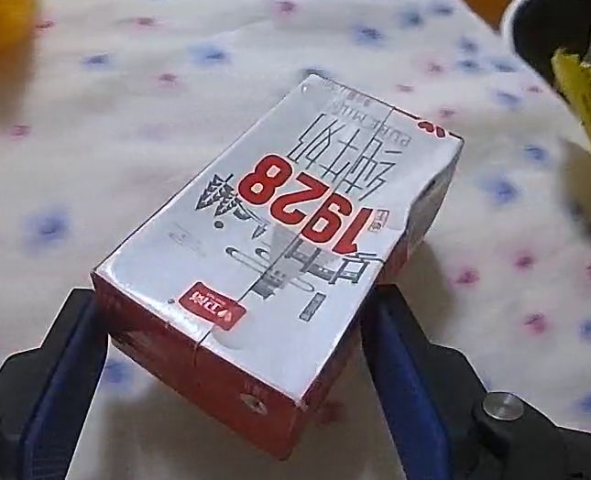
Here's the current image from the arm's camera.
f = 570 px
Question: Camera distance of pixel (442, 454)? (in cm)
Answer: 7.7

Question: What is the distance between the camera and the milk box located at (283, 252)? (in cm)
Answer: 10.8

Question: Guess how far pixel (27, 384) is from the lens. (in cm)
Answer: 8.3

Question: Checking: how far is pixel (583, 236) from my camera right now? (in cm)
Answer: 17.7

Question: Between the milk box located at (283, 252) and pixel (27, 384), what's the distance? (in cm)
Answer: 5.3

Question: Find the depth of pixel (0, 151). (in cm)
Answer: 16.8

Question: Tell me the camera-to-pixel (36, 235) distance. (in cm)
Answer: 15.4

